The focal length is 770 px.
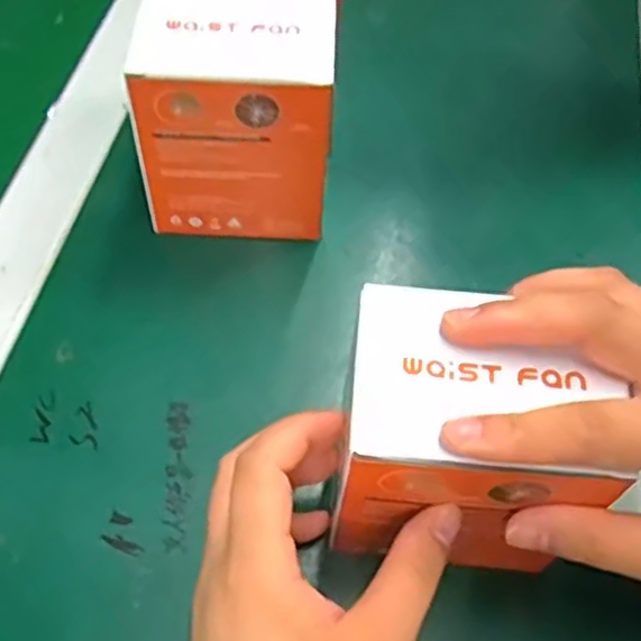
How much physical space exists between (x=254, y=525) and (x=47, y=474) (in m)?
0.129

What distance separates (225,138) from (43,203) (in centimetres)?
12.1

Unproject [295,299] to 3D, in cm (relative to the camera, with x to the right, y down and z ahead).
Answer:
(-1.2, -1.1, 38.2)

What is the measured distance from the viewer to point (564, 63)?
0.515 meters

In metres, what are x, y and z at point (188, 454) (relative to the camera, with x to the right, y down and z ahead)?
(-0.058, 0.058, 0.332)

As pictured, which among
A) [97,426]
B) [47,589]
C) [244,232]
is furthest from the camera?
[244,232]

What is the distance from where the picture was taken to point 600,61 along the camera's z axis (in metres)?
0.506

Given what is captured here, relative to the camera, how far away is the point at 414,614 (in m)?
0.235

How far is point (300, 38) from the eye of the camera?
0.328 m

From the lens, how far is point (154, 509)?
0.317 m

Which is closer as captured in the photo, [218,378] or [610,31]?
[218,378]

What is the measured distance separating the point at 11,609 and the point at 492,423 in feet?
0.659

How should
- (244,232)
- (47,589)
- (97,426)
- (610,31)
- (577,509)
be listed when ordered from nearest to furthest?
(577,509)
(47,589)
(97,426)
(244,232)
(610,31)

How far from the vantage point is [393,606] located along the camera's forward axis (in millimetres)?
234

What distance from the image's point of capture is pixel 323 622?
229mm

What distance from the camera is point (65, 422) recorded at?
33.5 centimetres

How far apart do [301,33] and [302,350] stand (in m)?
0.145

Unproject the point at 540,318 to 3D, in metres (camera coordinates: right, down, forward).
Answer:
(0.068, -0.001, 0.238)

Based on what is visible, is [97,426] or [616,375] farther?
[97,426]

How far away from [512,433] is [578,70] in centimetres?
36.4

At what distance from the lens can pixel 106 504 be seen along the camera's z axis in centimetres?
31.7

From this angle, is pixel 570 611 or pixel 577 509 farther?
pixel 570 611

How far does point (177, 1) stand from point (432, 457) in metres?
0.232
